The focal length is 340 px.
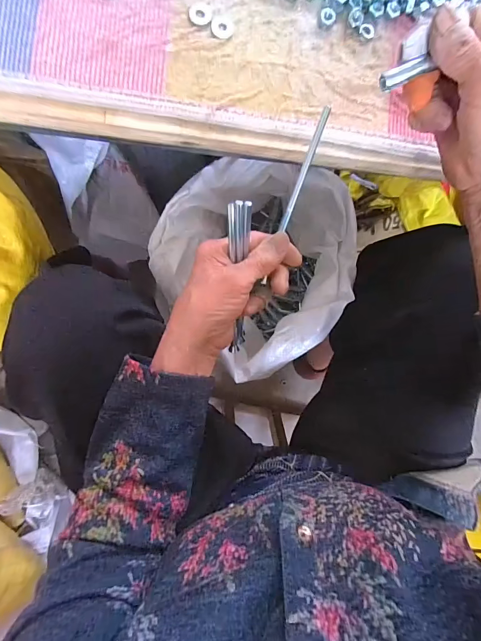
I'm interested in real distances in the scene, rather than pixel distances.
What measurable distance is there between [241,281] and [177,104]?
0.160 m

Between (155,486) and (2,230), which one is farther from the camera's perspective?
(2,230)

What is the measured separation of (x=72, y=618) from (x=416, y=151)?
0.449 m

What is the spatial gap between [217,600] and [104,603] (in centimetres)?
9.6

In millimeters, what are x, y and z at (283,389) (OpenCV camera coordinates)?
(101, 164, 797)

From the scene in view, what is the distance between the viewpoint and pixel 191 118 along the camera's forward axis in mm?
284

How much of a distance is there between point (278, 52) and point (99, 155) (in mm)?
257

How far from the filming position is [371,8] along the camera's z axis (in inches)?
11.88

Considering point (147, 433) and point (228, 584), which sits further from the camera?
point (147, 433)

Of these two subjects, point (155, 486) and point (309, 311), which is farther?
point (309, 311)

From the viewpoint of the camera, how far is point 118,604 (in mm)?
236

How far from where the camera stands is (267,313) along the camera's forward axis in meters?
0.611

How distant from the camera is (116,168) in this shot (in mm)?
515

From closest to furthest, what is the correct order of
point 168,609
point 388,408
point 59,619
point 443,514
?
point 168,609, point 59,619, point 443,514, point 388,408

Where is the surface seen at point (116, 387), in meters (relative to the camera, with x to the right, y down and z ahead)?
(-0.104, 0.057, 0.285)

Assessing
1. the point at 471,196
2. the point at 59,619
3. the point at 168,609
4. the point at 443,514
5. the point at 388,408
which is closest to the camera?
the point at 168,609

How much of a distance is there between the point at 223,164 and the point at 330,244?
17.4 cm

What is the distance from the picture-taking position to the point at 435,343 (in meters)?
0.402

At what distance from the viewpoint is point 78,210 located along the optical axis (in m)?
0.525

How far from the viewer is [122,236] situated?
563 millimetres

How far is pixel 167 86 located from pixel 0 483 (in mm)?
500

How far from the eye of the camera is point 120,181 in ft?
1.717

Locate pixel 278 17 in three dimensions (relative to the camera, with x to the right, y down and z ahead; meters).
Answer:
(0.033, -0.266, 0.297)
